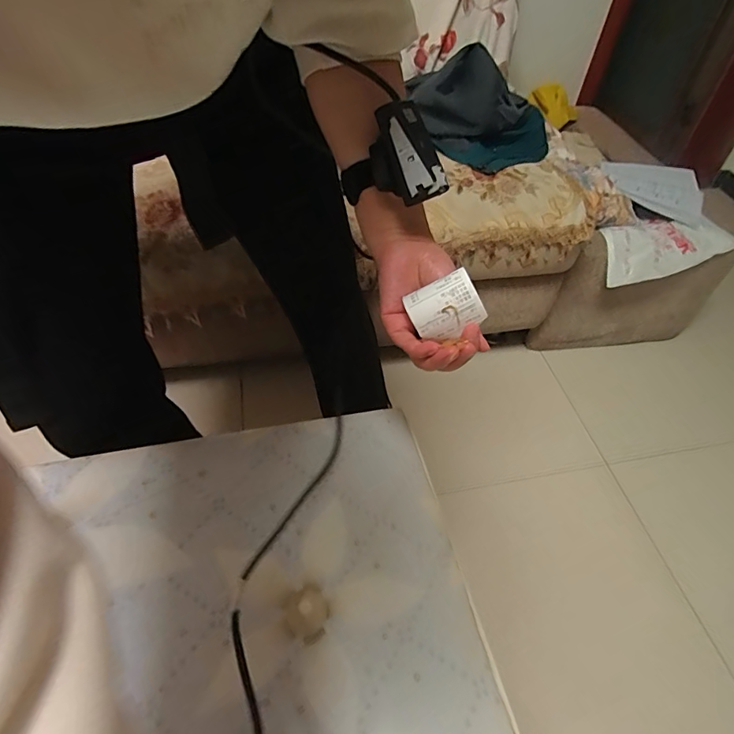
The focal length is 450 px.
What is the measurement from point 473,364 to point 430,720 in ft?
3.488

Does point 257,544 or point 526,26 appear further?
point 526,26

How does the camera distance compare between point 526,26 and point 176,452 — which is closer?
point 176,452

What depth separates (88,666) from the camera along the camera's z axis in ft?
0.499

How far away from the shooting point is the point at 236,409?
1.064 m

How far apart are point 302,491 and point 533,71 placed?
5.325 feet

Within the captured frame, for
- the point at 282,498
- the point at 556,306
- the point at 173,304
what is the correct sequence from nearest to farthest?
the point at 282,498 → the point at 173,304 → the point at 556,306

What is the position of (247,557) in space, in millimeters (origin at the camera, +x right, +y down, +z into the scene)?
(-104, 170, 402)

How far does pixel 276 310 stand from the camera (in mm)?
874

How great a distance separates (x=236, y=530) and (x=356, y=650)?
15.2cm

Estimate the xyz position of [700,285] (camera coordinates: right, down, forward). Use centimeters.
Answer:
(88.5, -21.5, 111.4)

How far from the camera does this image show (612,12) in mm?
1359

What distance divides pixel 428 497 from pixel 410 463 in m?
0.042

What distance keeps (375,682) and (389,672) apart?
12 mm

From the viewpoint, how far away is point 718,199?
214.5 centimetres

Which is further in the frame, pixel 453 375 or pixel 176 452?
pixel 453 375

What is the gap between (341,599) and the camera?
0.379m

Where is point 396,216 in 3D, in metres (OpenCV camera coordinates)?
(0.027, -0.126, 0.380)

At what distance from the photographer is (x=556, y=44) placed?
142.3 centimetres

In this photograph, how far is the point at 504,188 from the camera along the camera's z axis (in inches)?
34.87

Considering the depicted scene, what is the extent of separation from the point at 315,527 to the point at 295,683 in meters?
0.125

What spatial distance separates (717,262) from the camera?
104.7 centimetres

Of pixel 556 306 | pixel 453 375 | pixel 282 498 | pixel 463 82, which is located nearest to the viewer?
pixel 282 498
